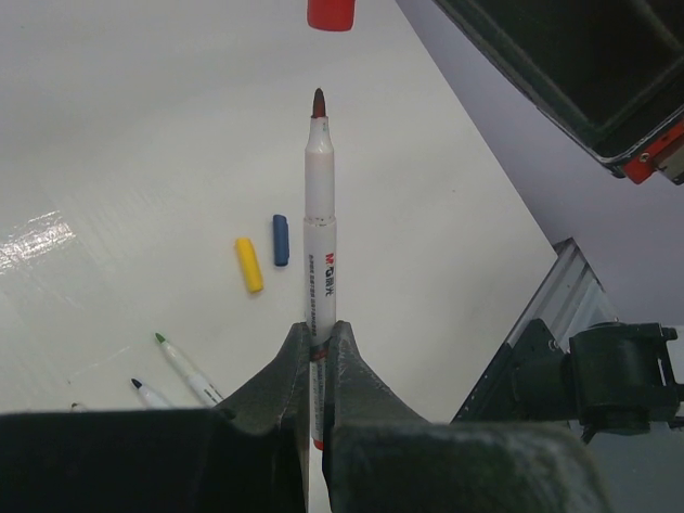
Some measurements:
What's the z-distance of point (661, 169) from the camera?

93 mm.

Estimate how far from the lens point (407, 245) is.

437 mm.

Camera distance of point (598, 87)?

91 mm.

